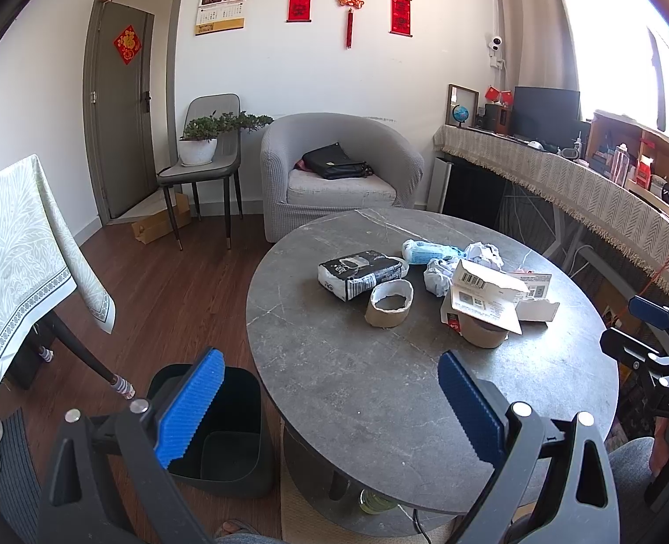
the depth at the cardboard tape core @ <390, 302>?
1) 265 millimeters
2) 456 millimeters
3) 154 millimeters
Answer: 1
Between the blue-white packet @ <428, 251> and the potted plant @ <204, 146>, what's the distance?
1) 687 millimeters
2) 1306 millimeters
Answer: 2
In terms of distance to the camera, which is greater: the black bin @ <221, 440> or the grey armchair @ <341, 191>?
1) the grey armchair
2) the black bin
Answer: 1
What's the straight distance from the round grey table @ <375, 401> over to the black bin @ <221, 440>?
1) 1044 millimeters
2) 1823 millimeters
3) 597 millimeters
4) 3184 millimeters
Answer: 3
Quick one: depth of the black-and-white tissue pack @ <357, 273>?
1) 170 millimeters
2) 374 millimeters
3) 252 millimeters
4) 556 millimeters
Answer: 3
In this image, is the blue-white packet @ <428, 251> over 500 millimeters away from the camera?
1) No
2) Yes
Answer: 1
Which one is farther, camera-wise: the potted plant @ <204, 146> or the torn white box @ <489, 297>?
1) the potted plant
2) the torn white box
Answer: 1
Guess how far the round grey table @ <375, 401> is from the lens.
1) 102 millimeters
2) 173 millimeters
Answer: 2
